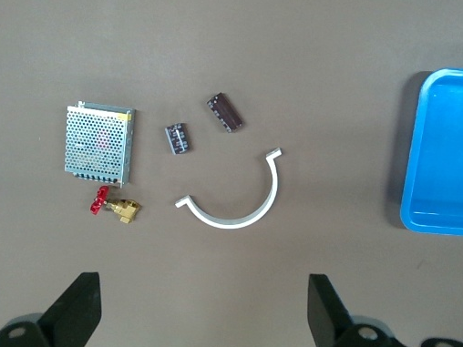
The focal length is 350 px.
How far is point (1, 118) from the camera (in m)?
0.608
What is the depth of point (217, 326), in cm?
66.7
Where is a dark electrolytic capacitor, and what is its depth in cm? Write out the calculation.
Position in the image: (220, 105)
Endpoints: (213, 96), (237, 127)
Size in the image = sqrt((237 - 213)^2 + (127 - 96)^2) = 39 px
Actual size ≈ 6.3 cm
Distance = focal length * actual size / size in the image = 350 * 6.3 / 39 = 56.5 cm
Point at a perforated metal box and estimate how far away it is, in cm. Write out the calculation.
Position in the image: (98, 132)
Endpoints: (65, 141), (131, 146)
Size in the image = sqrt((131 - 65)^2 + (146 - 141)^2) = 66 px
Actual size ≈ 10.8 cm
Distance = focal length * actual size / size in the image = 350 * 10.8 / 66 = 57.3 cm
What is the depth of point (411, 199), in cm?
56.4
